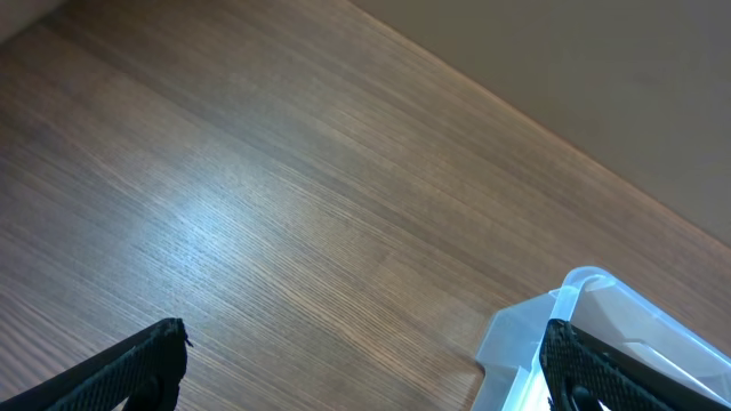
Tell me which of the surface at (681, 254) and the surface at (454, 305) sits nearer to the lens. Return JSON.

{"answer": "surface at (454, 305)"}

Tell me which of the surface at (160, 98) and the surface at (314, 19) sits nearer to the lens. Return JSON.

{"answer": "surface at (160, 98)"}

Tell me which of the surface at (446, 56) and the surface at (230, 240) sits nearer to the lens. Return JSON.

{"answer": "surface at (230, 240)"}

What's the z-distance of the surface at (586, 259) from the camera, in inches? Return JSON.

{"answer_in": 17.5}

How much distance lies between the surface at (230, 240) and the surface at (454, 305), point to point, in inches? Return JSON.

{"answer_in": 9.5}

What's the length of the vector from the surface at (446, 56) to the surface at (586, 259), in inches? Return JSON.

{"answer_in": 12.5}

